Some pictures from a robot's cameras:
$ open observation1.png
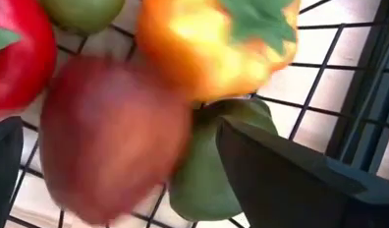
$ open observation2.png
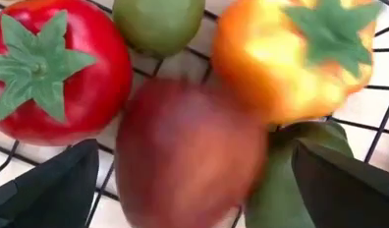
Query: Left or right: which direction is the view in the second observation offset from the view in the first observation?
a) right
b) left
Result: b
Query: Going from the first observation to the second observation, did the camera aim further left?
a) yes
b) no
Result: a
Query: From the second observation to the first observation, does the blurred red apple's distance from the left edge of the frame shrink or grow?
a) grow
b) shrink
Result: b
